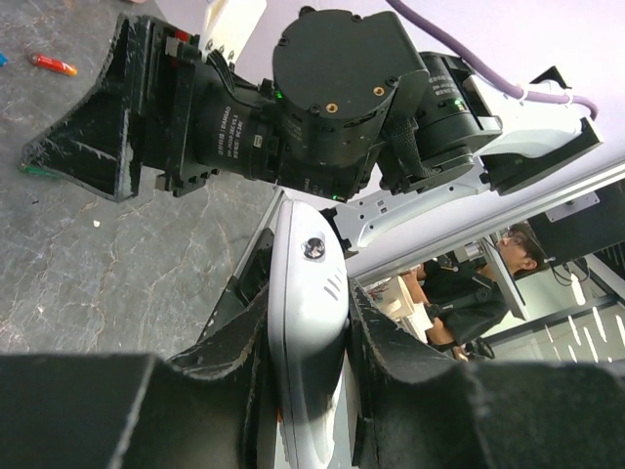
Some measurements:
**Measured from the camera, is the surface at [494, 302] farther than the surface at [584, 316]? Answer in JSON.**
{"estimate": false}

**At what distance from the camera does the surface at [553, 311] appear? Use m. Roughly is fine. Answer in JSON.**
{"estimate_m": 4.0}

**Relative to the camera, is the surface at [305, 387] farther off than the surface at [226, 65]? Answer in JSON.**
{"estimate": false}

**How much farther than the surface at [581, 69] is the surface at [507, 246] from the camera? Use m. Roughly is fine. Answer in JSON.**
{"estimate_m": 0.7}

